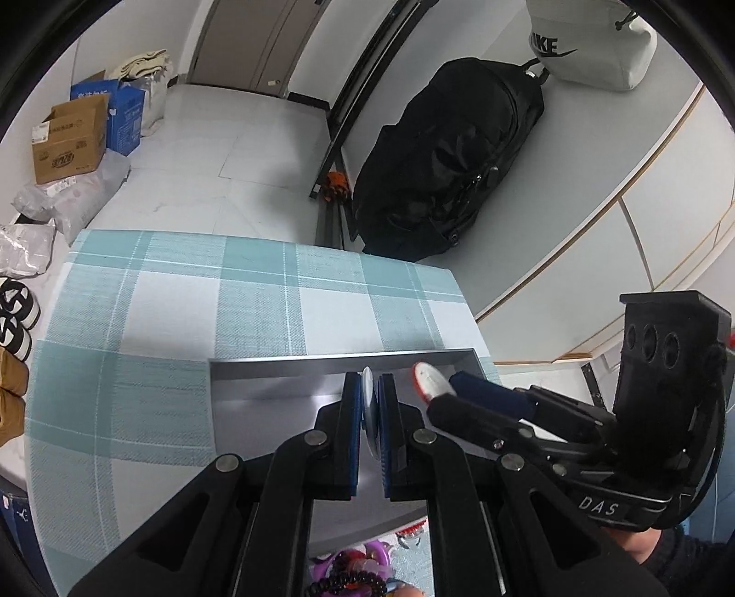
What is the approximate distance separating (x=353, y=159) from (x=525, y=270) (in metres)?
0.962

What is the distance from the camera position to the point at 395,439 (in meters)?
0.078

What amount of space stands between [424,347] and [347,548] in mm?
200

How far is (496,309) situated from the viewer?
19.20 inches

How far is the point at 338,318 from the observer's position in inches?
9.70

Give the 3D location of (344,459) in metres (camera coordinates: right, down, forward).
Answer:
(-0.006, 0.040, 0.071)

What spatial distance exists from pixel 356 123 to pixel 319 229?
62.2 cm

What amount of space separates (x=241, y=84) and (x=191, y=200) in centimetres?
160.7

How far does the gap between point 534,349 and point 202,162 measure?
141.6 centimetres

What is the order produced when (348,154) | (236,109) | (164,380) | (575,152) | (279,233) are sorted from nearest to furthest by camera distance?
(164,380), (575,152), (279,233), (348,154), (236,109)

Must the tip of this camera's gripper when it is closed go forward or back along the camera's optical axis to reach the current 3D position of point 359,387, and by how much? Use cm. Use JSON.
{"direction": "back", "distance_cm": 2.2}

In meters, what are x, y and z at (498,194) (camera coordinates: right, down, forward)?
(0.241, -0.217, 0.446)

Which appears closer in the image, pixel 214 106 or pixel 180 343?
pixel 180 343

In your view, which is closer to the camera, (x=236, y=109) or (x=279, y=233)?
(x=279, y=233)

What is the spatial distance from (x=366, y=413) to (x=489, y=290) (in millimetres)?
427

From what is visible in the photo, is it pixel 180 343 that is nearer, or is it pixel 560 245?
pixel 180 343

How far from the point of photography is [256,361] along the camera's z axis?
12.7cm

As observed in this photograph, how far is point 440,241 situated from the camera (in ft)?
1.531

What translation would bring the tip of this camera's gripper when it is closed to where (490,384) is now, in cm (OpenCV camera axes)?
(7.8, 1.0, 3.2)

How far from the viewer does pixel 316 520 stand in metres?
0.141

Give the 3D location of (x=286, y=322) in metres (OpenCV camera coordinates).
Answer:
(-0.064, 0.007, 0.220)

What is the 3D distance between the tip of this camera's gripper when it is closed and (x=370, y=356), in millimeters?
30

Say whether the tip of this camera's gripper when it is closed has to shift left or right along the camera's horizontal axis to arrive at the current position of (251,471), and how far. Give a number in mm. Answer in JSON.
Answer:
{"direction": "left", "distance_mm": 32}

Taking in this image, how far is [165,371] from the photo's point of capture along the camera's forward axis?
0.151 metres

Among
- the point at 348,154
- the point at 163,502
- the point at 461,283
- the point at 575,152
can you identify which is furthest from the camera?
the point at 348,154

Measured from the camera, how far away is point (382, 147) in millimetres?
511

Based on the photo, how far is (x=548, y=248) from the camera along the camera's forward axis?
36.1 centimetres
